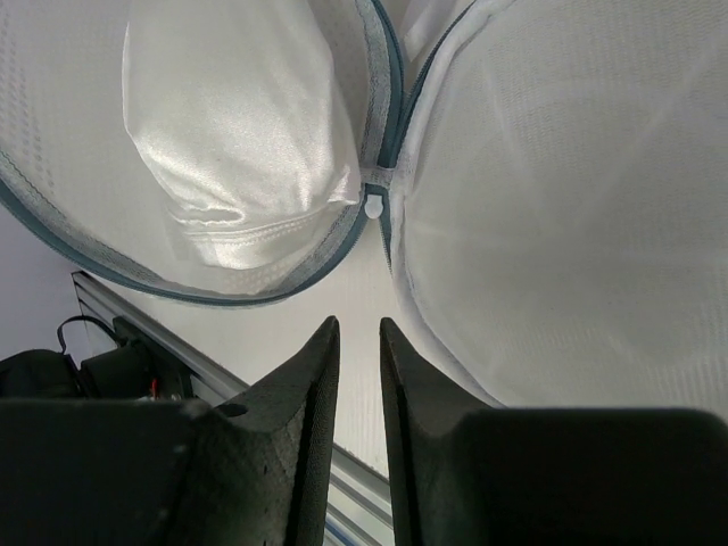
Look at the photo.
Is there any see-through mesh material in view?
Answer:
Yes, there is.
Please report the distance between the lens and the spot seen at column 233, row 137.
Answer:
13.8 cm
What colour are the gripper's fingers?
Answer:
The gripper's fingers are black.
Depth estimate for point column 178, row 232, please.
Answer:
15.5 cm
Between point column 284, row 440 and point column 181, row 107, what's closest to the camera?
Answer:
Point column 284, row 440
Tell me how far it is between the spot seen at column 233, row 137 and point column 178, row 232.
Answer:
4.1 cm
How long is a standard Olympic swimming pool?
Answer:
50 metres
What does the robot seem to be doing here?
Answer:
It seems to be handling a mesh laundry bag with a shiny fabric item in it.
